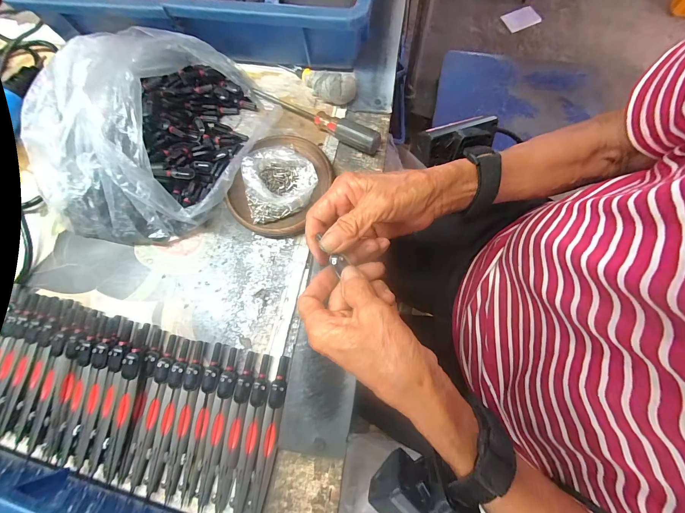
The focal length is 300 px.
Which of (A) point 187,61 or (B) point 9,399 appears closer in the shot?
(B) point 9,399

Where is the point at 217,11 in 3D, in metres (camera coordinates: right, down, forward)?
(-0.130, -0.256, 0.315)

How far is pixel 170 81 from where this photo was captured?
1.155ft

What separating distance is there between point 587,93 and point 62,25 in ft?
3.96

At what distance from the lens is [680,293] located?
6.11 inches

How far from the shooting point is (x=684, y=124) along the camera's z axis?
0.670 ft

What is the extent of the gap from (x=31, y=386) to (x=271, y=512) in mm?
248

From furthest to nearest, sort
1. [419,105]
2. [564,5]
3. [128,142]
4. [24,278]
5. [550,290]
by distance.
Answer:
[564,5], [419,105], [24,278], [128,142], [550,290]

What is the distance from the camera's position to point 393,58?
1.206 feet

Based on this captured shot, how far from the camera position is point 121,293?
12.46 inches

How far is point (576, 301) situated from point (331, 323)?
17.7 cm

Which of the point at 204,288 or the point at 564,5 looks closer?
the point at 204,288

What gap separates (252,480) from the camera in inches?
10.02

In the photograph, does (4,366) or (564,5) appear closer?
(4,366)

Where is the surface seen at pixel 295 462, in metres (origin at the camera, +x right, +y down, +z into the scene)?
(-0.041, 0.179, 0.262)

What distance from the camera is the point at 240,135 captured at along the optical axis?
35.4 cm

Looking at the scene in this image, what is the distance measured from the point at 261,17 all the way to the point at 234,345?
1.092 feet

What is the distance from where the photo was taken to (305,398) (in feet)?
0.87

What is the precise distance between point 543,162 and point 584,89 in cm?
91.9

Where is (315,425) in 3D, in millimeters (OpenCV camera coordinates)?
(-24, 145, 259)

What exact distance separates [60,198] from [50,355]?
0.15m

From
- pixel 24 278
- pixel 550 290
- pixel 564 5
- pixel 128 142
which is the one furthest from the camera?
pixel 564 5

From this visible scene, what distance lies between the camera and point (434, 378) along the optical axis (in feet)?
0.59
